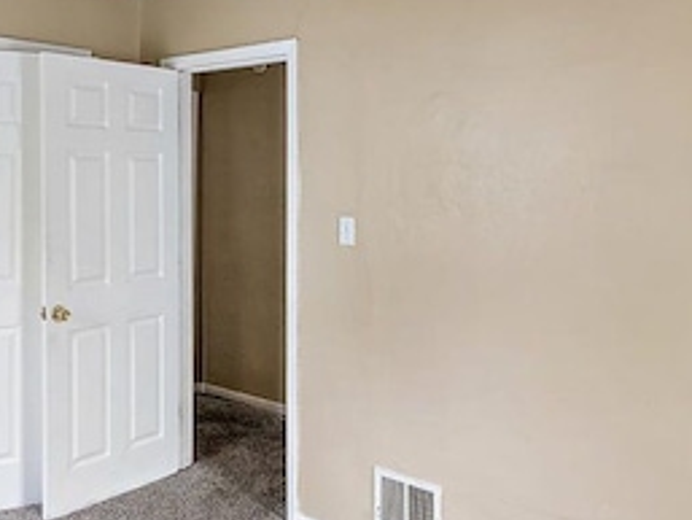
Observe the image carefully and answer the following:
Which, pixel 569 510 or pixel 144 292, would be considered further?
pixel 144 292

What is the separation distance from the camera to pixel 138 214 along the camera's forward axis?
3378mm

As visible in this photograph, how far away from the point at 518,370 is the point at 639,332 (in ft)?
1.36

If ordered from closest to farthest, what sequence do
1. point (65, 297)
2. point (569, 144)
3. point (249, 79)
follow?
point (569, 144) < point (65, 297) < point (249, 79)

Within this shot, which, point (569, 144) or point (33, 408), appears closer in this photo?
point (569, 144)

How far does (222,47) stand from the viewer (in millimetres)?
3258

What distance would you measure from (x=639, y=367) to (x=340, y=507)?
135cm

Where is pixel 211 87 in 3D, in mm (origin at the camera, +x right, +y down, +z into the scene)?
(-961, -1220, 4829)

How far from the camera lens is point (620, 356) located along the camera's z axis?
2.40 meters

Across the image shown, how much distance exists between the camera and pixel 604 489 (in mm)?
2464

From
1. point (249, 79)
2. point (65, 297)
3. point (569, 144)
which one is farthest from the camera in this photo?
point (249, 79)

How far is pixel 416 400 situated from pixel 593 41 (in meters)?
1.41

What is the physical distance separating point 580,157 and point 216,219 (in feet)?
10.1

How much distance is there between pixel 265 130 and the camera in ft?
15.4

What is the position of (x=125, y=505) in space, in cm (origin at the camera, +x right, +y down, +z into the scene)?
(-103, 110, 326)

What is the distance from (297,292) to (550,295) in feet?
3.49

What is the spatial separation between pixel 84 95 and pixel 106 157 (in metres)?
0.30

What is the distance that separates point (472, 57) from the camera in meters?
2.60

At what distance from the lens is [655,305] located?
91.7 inches

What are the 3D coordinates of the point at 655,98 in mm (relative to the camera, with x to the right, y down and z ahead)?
(916, -503, 2277)

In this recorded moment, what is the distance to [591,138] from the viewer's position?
7.86 feet

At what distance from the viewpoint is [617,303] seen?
2388mm

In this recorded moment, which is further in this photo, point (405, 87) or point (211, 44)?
point (211, 44)
